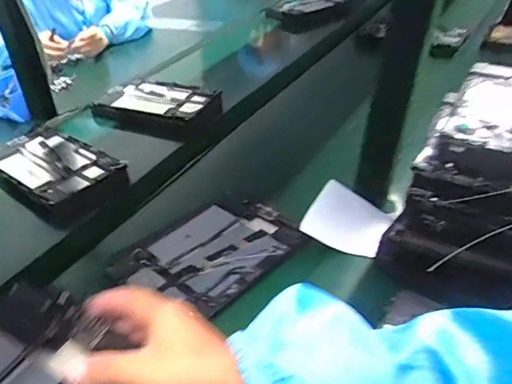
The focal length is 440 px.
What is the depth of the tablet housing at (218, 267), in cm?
57.5
